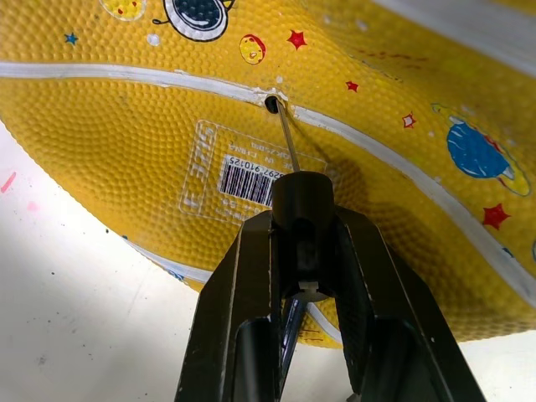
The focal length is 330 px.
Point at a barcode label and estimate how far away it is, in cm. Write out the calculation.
Pixel: (246, 180)
Opposite edges: (243, 199), (254, 163)
Size in pixels = √((254 - 243)² + (199 - 163)²) = 38 px
Real size ≈ 1.2 cm
Depth = focal length · real size / size in pixels = 330 · 1.2 / 38 = 10.4 cm
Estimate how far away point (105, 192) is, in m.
0.102
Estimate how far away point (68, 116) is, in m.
0.100
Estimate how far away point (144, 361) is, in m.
0.181
